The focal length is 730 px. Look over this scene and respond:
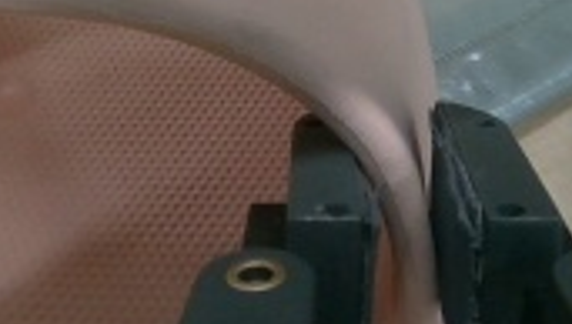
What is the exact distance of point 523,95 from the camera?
19.6 centimetres

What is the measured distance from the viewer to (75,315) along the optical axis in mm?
138

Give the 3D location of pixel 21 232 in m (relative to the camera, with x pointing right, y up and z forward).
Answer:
(-0.049, -0.013, 0.139)

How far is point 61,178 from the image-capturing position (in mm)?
145

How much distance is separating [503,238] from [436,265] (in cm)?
2.0

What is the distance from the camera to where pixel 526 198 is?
80mm

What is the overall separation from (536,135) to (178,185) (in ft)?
0.335

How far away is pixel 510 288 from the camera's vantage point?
0.076m

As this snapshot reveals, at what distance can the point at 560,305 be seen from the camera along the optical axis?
67 mm

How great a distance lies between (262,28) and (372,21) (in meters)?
0.024

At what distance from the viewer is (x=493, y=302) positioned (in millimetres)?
77

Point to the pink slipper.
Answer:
[91,28]

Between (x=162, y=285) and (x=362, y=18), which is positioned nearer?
(x=362, y=18)

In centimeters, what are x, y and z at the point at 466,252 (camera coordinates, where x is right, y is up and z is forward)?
(2.0, -1.0, 8.0)

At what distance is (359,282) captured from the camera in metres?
0.079

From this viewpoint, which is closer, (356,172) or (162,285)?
(356,172)

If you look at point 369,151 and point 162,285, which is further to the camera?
point 162,285
